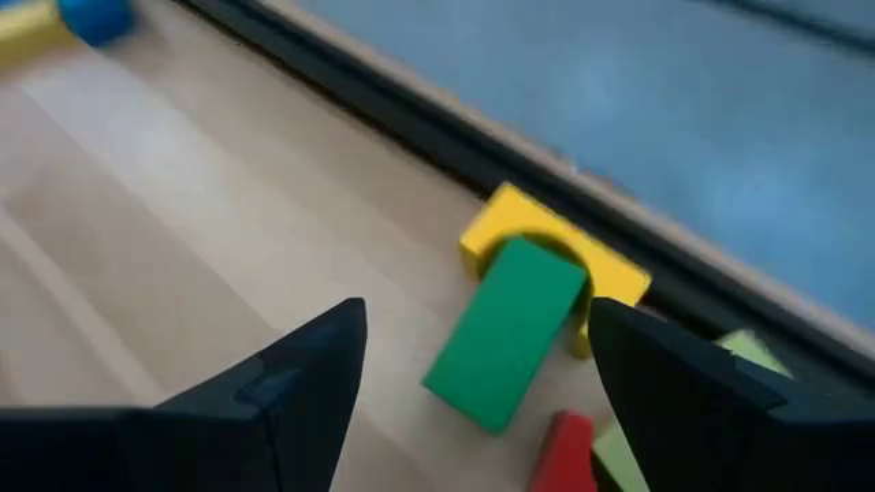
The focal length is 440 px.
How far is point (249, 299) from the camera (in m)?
0.196
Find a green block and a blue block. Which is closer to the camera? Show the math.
Green block: pixel (487, 362), depth ≈ 14.3 cm
Blue block: pixel (89, 22), depth ≈ 24.7 cm
Comparison: 14.3 < 24.7
Answer: green block
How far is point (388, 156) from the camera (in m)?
0.213
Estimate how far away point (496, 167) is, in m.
0.184
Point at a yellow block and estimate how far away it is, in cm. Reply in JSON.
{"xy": [514, 216], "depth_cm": 16.1}
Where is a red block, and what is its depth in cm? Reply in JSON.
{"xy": [563, 470], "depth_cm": 13.0}
